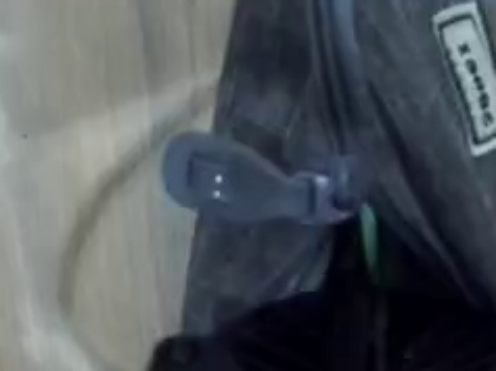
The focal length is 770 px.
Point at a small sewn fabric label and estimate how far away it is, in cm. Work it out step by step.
Position in the image: (459, 26)
Opposite edges: (454, 6), (495, 149)
Span in the image = √((495 − 454)² + (149 − 6)²) = 149 px
Actual span ≈ 3.8 cm
Distance = focal length × actual span / span in the image = 770 × 3.8 / 149 = 19.6 cm
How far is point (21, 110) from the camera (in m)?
0.261
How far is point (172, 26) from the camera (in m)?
0.246
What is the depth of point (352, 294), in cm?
18.1
